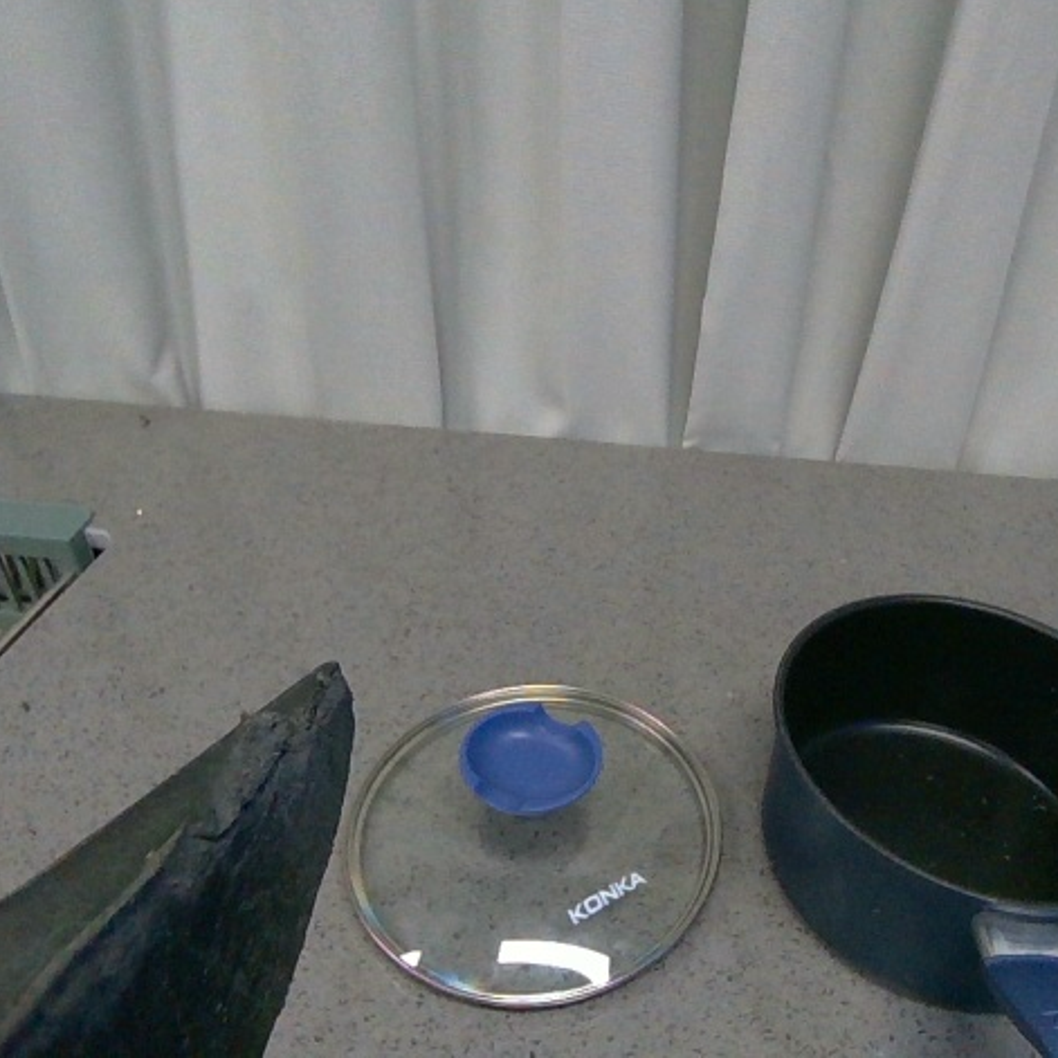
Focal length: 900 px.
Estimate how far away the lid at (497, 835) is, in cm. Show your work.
Physical size ≈ 16.2 cm
Edges: (364, 791), (699, 902)
Size in the image = √((699 − 364)² + (902 − 791)²) = 353 px
Depth = focal length × physical size / size in the image = 900 × 16.2 / 353 = 41.3 cm
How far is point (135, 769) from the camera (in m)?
0.429
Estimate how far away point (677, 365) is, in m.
0.699
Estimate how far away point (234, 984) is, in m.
0.076
